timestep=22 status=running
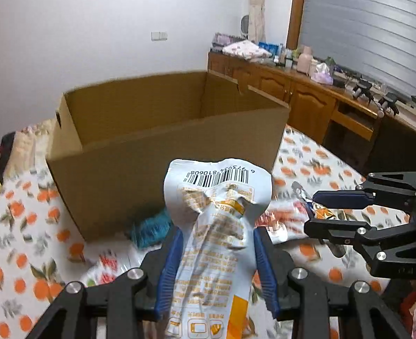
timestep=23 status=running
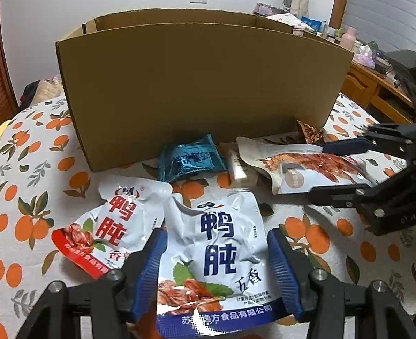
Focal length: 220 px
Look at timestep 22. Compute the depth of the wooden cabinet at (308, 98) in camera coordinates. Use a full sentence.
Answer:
The image puts the wooden cabinet at (308, 98) at a depth of 52.7 inches.
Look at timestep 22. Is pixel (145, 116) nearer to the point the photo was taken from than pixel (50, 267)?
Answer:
no
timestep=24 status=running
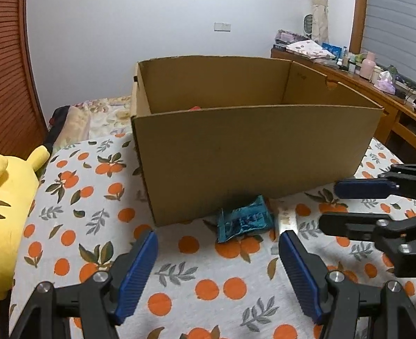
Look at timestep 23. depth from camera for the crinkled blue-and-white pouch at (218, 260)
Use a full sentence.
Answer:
The estimated depth of the crinkled blue-and-white pouch at (218, 260) from the camera is 3.9 inches.
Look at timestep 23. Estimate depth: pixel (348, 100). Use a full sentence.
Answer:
The distance from the camera to pixel (348, 100) is 14.8 inches.
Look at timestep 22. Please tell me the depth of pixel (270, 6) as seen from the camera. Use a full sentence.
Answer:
Seen from the camera, pixel (270, 6) lies at a depth of 66.1 inches.
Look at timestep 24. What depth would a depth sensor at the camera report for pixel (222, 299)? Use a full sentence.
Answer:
The camera's distance to pixel (222, 299) comes out to 6.1 inches.
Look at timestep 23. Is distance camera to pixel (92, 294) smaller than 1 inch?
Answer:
no
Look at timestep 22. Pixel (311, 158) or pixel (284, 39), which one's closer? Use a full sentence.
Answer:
Of pixel (284, 39) and pixel (311, 158), the one in front from the camera's view is pixel (311, 158).
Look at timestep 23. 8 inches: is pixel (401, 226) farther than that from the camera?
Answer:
no
